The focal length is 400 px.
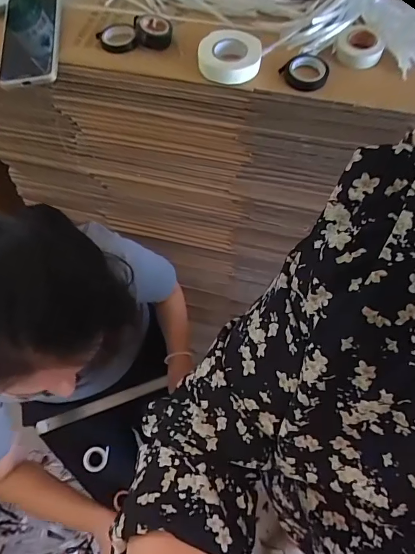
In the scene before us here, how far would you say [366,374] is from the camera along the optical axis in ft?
0.739

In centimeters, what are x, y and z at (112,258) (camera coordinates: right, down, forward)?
(-14.4, -2.8, 59.6)

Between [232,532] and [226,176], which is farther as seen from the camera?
[226,176]

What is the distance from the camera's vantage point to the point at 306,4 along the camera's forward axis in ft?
1.709

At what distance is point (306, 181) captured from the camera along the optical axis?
0.595 m

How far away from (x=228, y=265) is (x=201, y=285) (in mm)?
140

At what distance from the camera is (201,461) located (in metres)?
0.292

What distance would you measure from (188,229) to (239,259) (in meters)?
0.134

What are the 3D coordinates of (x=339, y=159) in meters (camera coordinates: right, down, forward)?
(0.180, -0.160, 0.537)

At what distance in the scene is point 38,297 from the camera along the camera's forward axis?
38.5 cm

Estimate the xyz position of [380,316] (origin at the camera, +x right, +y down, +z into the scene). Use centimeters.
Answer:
(9.3, 2.1, 21.3)

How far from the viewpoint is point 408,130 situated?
1.544ft

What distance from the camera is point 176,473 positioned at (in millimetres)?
285

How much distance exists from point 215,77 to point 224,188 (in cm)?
20.1

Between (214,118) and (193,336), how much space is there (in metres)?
1.031

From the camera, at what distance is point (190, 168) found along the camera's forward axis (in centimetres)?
63.7

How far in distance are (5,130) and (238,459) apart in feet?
2.108

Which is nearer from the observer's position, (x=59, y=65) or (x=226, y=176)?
(x=59, y=65)

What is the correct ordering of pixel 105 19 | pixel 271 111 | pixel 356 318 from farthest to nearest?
pixel 105 19 → pixel 271 111 → pixel 356 318

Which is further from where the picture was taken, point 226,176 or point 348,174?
point 226,176

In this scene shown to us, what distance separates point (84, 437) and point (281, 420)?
0.760 meters

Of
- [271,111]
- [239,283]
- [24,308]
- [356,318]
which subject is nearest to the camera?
[356,318]

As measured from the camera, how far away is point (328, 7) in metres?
0.496
